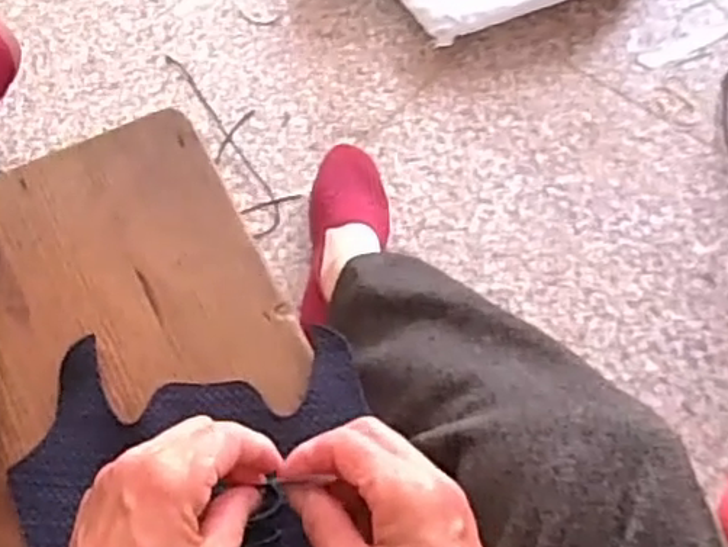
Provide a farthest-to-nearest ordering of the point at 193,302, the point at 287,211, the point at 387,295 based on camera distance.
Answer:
the point at 287,211, the point at 387,295, the point at 193,302

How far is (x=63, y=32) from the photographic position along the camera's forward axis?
3.380 feet

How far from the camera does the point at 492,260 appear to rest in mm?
980

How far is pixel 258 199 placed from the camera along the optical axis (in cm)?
97.7

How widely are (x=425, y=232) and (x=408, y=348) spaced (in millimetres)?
289

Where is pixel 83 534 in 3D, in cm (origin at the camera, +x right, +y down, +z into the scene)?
(-12.3, 11.4, 36.1)

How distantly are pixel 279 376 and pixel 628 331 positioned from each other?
57.9cm

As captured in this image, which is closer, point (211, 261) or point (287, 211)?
point (211, 261)

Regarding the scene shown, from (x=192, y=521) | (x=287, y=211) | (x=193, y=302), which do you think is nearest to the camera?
(x=192, y=521)

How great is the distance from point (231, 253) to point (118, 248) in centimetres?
7.0

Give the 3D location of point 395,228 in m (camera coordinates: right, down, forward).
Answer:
(0.030, -0.053, 0.979)

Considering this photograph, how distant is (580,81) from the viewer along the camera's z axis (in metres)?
1.087

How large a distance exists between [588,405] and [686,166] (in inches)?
23.65

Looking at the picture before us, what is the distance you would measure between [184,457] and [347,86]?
76.0 centimetres

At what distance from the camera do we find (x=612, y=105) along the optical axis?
3.548ft

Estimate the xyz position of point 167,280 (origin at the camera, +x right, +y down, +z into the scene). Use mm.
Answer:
(-117, 5, 491)

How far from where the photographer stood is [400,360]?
0.699m

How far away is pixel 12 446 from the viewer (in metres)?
0.440

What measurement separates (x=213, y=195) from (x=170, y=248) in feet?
0.152

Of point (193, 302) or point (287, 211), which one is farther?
point (287, 211)

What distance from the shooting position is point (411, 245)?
976mm

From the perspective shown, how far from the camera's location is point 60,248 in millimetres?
492
